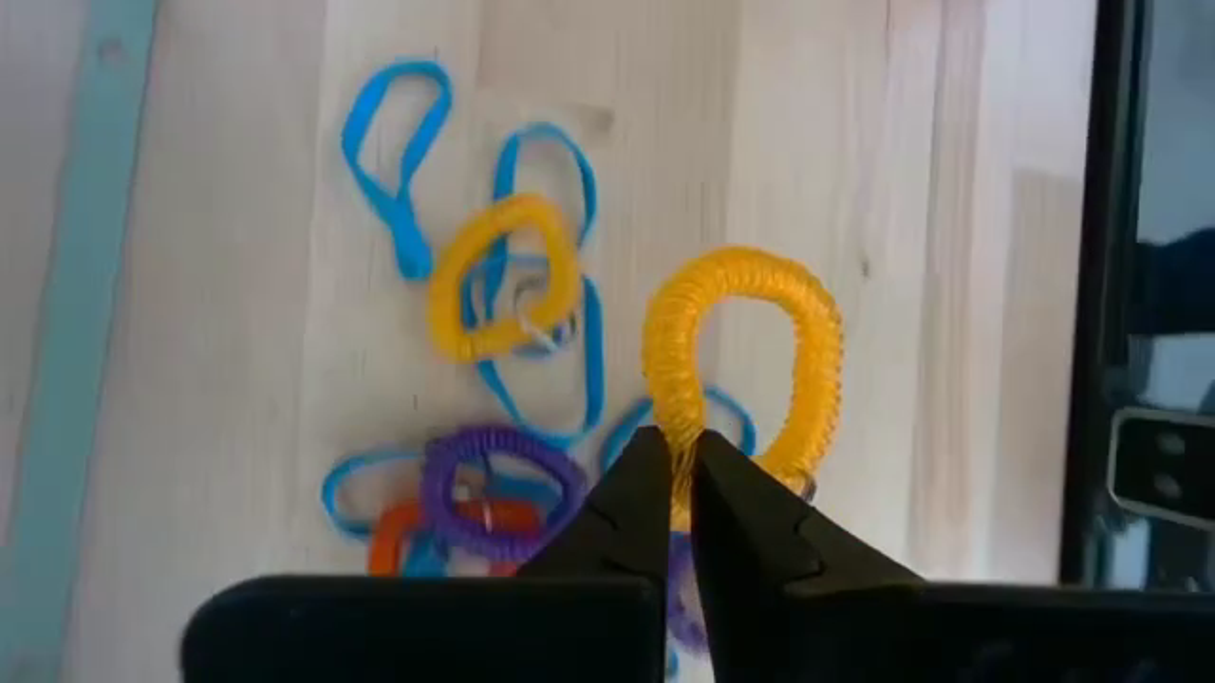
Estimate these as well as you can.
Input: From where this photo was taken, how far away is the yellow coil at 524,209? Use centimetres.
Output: Approximately 19.4 centimetres.
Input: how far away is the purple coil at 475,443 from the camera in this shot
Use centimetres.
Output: Approximately 19.1 centimetres.
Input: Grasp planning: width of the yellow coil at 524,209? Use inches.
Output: My estimate is 1.9 inches.
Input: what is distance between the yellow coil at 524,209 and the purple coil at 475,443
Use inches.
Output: That's roughly 2.9 inches.
